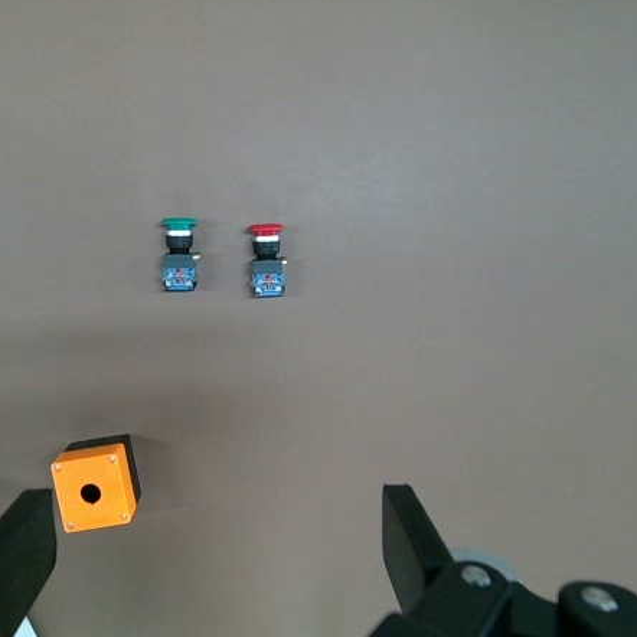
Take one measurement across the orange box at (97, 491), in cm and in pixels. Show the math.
True size ≈ 9.4 cm
Opposite edges: (89, 441), (103, 526)
Apparent size = √((103 - 89)² + (526 - 441)²) = 86 px
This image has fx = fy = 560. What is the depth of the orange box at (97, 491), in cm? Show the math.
Distance = focal length · true size / apparent size = 560 · 9.4 / 86 = 61.2 cm
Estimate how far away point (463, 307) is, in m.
0.634
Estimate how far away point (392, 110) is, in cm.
61.1
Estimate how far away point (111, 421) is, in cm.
64.7
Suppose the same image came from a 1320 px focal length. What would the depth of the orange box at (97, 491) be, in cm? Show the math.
Distance = focal length · true size / apparent size = 1320 · 9.4 / 86 = 144.3 cm
